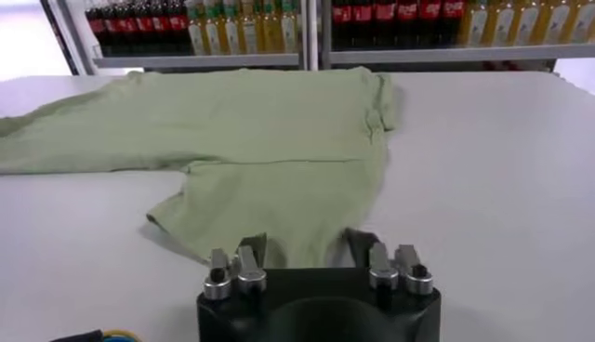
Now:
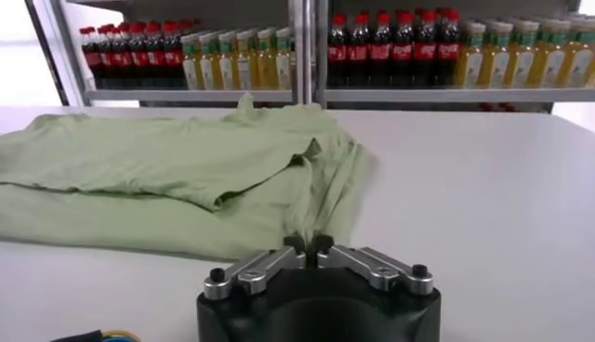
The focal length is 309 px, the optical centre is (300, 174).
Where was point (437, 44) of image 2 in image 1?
[442, 2]
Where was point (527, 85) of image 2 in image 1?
[530, 42]
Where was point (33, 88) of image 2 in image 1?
[33, 57]
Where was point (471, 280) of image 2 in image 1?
[466, 207]
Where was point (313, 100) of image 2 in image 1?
[319, 63]
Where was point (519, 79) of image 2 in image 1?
[522, 36]
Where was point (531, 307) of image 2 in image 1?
[510, 224]
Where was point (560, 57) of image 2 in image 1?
[564, 12]
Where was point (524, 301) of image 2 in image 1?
[505, 220]
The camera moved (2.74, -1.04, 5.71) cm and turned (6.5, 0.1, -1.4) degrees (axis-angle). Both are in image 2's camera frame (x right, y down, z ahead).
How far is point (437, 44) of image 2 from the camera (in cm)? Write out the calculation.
Match in image 1: (442, 2)
Lens distortion: small
With the camera's turn undone = (442, 2) rotated by (-6.5, -0.1, 1.4) degrees = (437, 49)
Parallax in y = 49 - 44 = 5 px, too small to triangulate
Estimated depth: about 97.4 cm
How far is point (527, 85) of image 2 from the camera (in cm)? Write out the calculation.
Match in image 1: (530, 42)
Lens distortion: small
With the camera's turn undone = (530, 42) rotated by (-6.5, -0.1, 1.4) degrees = (523, 87)
Parallax in x = 523 - 527 = -4 px, too small to triangulate
Estimated depth: about 96.9 cm
